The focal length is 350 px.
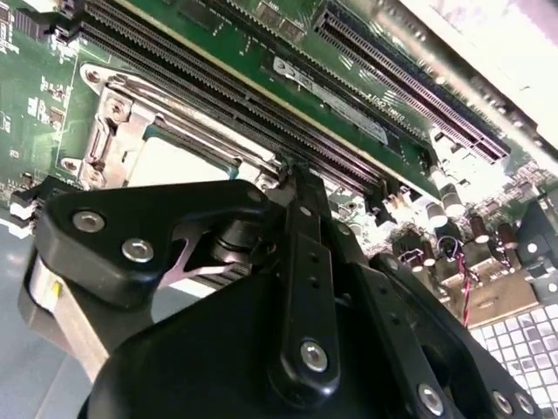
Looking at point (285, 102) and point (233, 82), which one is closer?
point (285, 102)

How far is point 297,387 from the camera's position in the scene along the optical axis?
59mm

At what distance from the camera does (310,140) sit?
0.14 meters

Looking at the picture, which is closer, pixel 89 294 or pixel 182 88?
pixel 89 294

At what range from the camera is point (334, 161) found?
0.15m

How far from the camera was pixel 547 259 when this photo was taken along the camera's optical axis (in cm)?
15.7

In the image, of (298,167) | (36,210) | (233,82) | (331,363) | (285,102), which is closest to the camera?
(331,363)

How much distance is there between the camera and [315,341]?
67mm

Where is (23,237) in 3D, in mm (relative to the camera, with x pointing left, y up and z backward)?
(149, -18, -200)

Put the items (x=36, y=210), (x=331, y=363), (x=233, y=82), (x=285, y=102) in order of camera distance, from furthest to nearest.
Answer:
(x=36, y=210)
(x=233, y=82)
(x=285, y=102)
(x=331, y=363)

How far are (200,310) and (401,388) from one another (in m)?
0.04

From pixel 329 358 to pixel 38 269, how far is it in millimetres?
65

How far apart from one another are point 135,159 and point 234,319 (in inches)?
4.26

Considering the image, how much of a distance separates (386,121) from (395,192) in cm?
3.2

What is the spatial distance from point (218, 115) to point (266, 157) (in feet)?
0.09

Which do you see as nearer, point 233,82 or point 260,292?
point 260,292

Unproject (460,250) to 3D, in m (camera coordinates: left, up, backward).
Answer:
(-0.089, -0.021, -0.167)

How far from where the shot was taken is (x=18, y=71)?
0.14m

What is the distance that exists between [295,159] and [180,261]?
7.3cm

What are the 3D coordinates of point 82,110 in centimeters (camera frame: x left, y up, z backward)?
(8.3, 4.1, -14.6)

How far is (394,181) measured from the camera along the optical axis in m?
0.15

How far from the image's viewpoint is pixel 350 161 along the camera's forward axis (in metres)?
0.15

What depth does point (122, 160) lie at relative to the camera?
0.15 metres
